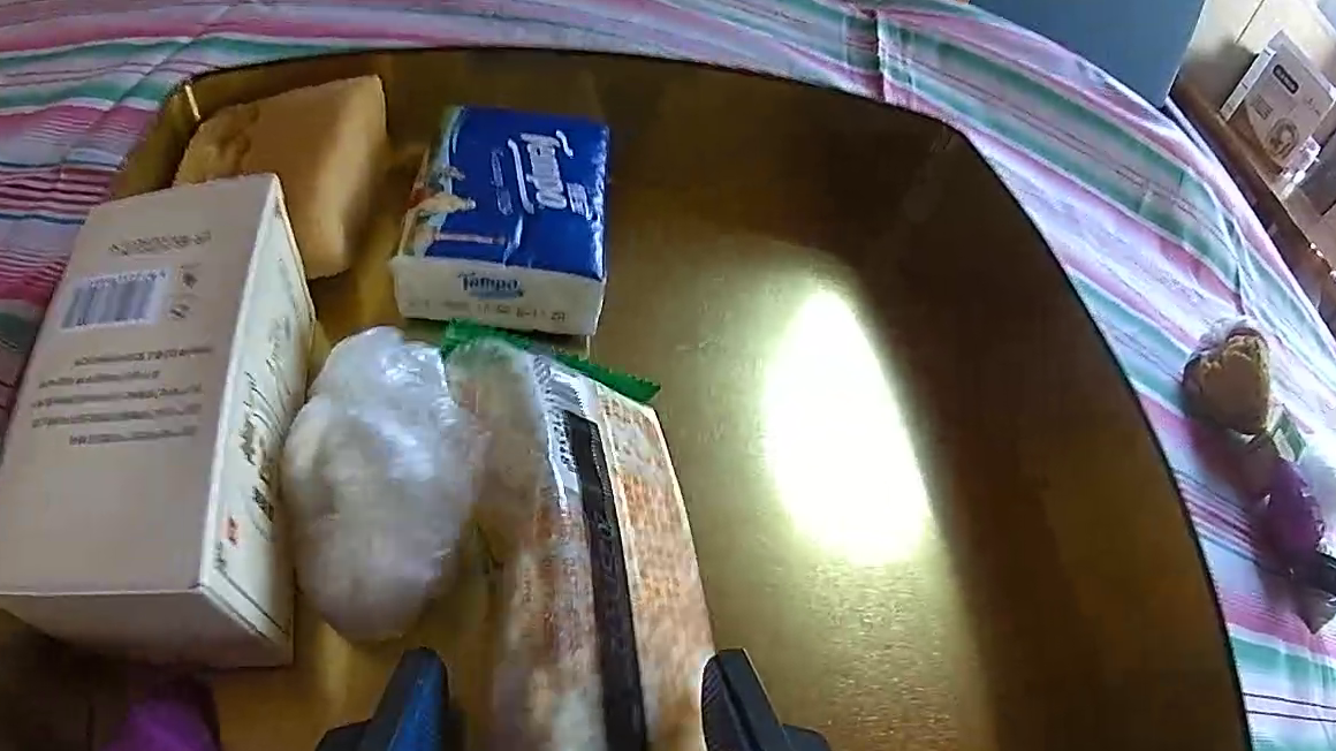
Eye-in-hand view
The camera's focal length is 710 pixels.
Q1. If this image were a map with north pointing down, which of the blue tissue pack or the white plastic wad would lie further north?
A1. The white plastic wad.

Q2. To check whether a tray fits between them, you run a ruler from the white plastic wad toward the long cracker packet located at (589, 594). Which way in the picture does it point, left or right?
A2. Right.

Q3. If a scanner read this picture from top to bottom, which of the blue tissue pack or the long cracker packet located at (589, 594) would get scanned first?
A3. The blue tissue pack.

Q4. With y measured downward from the top of the image, whose center has the lower y number, the long cracker packet located at (589, 594) or the white plastic wad?
A4. The white plastic wad.

Q5. Does the blue tissue pack fail to be nearer the lens than the long cracker packet located at (589, 594)?
A5. Yes.

